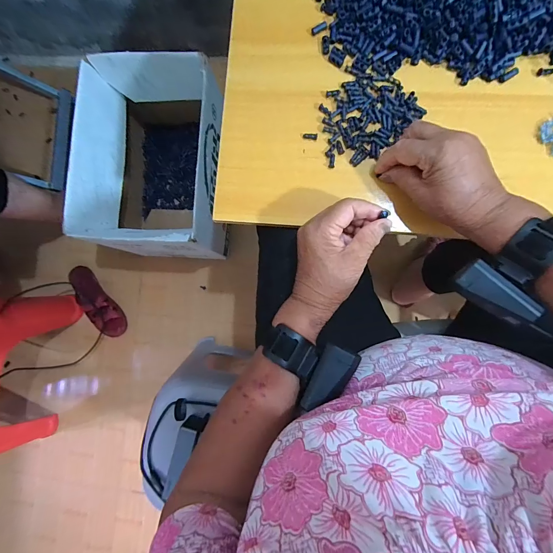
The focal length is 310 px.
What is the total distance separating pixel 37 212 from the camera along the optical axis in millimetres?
766

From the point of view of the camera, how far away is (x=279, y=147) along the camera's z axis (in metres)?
0.375

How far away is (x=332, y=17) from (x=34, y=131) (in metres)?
1.088

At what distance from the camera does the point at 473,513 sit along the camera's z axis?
0.170m

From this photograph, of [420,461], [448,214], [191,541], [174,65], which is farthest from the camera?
[174,65]

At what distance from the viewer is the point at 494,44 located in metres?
0.339

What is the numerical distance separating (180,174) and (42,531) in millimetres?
1095

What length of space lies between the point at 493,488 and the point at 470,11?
44.0cm

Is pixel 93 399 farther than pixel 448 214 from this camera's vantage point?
Yes

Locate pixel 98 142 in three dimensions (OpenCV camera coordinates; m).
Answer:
(-0.404, -0.304, 0.711)

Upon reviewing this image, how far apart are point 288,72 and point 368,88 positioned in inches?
3.87

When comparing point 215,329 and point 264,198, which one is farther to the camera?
point 215,329

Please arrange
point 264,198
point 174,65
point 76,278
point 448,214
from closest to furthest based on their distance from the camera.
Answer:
point 448,214 < point 264,198 < point 174,65 < point 76,278

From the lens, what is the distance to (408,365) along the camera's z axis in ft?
0.975

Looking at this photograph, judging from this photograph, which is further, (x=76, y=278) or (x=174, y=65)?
(x=76, y=278)

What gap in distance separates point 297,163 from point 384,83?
13.5 cm

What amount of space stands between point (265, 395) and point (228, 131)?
0.306 meters

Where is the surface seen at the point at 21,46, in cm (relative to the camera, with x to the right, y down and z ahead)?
(-80.2, -72.5, 98.5)

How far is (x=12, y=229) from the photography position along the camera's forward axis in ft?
3.493

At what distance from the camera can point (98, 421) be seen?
2.972 feet

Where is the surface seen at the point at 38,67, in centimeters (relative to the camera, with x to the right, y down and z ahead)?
(-76.5, -67.0, 100.3)

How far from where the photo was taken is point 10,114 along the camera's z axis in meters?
1.013

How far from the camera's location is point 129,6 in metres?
0.780
